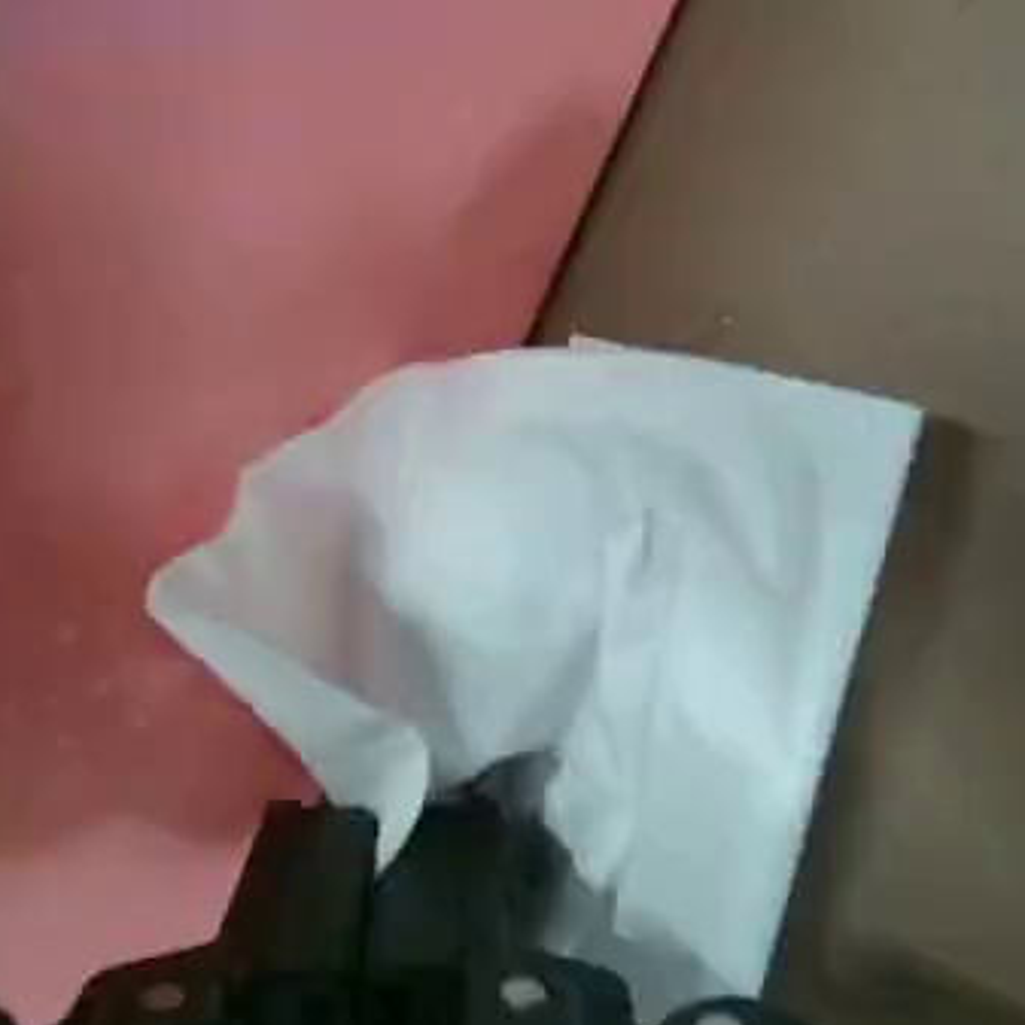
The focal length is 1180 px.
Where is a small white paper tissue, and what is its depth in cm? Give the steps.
Pixel: (600, 561)
Edge pixels: (195, 548), (831, 727)
Span in pixels = sqrt((831 - 195)^2 + (727 - 548)^2) = 661 px
Real span: about 7.6 cm
Depth = focal length * real span / span in pixels = 1180 * 7.6 / 661 = 13.6 cm
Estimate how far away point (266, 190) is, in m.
0.116
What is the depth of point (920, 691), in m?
0.132
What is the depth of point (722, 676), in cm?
14.1
